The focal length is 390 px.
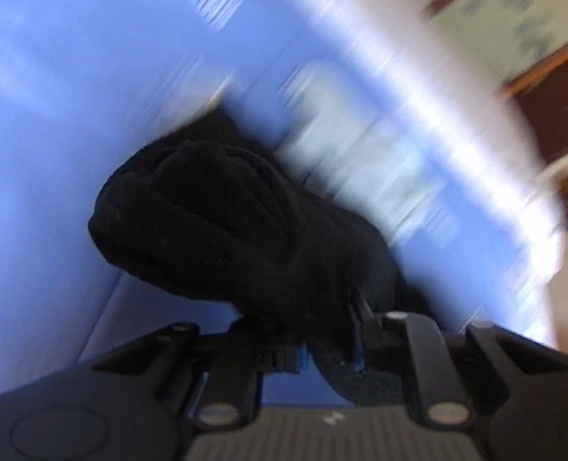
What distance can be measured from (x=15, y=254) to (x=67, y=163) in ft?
0.32

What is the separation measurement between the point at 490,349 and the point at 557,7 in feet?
7.34

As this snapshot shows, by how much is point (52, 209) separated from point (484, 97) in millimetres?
1277

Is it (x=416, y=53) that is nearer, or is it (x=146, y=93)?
(x=146, y=93)

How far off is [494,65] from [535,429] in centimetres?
223.5

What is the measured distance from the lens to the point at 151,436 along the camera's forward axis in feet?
0.18

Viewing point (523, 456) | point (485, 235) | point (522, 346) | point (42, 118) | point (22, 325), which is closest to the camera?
point (523, 456)

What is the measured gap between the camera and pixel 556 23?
59.29 inches

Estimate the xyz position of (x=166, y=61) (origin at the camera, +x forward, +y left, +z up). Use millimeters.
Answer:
(432, 145, 198)

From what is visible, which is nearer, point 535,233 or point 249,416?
point 249,416

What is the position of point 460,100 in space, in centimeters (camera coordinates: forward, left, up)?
(94.7, -46.5, 34.6)

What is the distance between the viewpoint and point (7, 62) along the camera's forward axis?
283 mm

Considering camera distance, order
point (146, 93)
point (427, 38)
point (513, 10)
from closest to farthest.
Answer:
point (146, 93), point (427, 38), point (513, 10)

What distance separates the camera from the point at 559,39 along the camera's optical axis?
61.44 inches

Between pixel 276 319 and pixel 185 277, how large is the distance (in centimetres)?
2.9

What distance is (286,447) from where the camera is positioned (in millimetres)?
54

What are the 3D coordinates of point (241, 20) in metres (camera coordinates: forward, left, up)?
(0.578, 0.077, 0.337)

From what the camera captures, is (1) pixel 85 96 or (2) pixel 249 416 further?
(1) pixel 85 96

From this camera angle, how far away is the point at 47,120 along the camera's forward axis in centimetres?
29.9

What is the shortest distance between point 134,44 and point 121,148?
15.7cm

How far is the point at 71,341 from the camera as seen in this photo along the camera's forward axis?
0.801 ft

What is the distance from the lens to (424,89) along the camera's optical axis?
0.80m

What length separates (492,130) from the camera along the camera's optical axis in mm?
994
